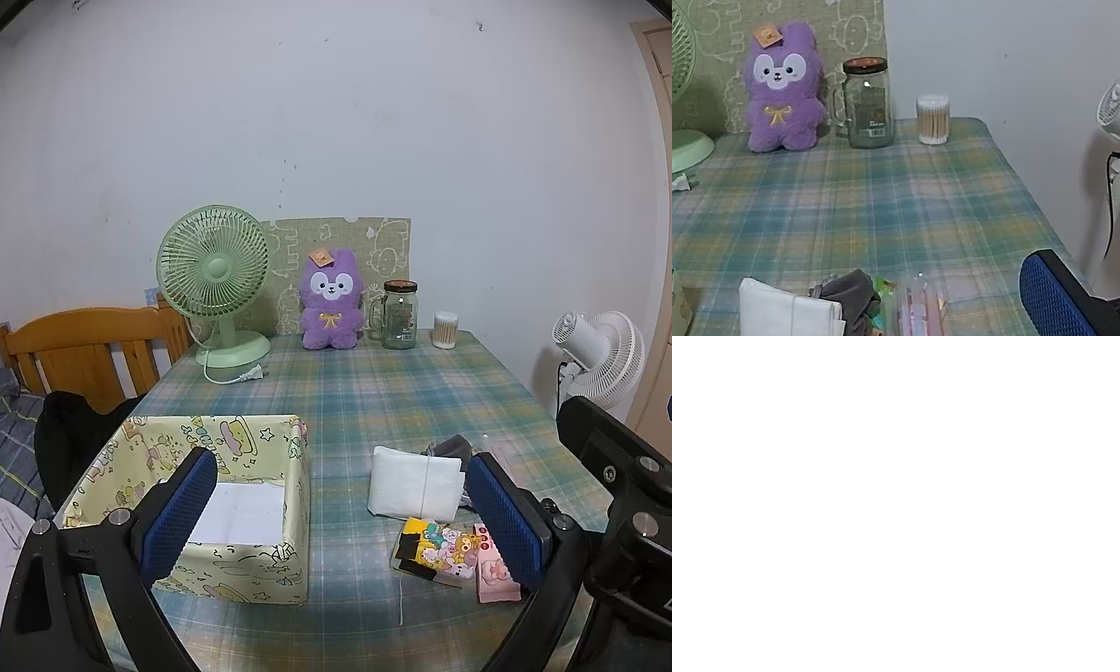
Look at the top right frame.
Operator: Does the width of the purple plush seen at (782, 98) exceed 6.8 centimeters? Return a boolean.
Robot: true
Operator: What would a ruler say the purple plush seen at (782, 98) is, lengthwise?
Robot: Best guess, 21.5 centimeters.
Operator: Need depth of the purple plush seen at (782, 98) from the camera.
Robot: The depth is 68.7 centimeters.
